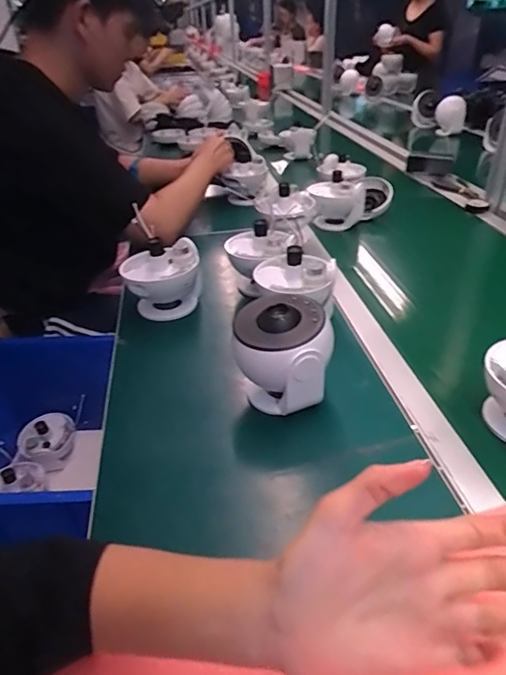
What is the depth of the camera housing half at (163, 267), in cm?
73.0
